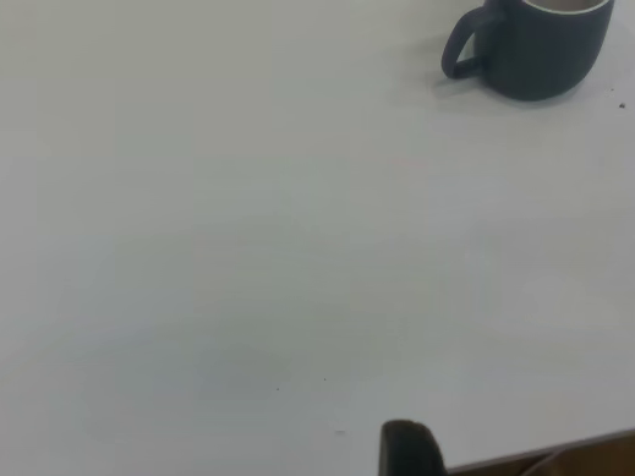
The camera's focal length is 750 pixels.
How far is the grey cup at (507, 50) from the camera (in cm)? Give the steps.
Real span ≈ 11.0 cm
Edge pixels: (444, 50), (600, 50)
Apparent span = 600 − 444 = 156 px
Distance = focal length × real span / apparent span = 750 × 11.0 / 156 = 52.9 cm
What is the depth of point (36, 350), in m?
0.499
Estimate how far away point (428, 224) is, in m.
0.537
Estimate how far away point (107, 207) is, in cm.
54.5
